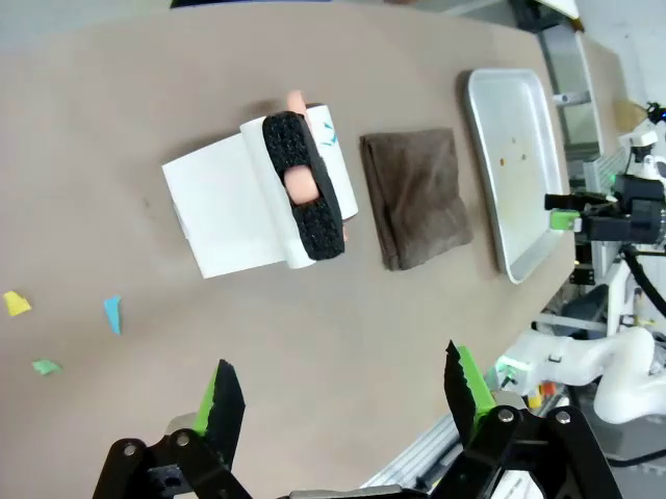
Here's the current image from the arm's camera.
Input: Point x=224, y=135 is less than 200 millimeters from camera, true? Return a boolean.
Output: false
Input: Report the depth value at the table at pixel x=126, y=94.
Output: around 25.2 centimeters
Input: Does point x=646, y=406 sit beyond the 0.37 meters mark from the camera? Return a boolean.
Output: true
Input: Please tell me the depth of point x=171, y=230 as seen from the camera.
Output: around 29.1 centimeters
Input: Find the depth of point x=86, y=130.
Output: around 23.7 centimeters
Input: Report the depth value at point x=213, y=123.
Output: around 30.3 centimeters
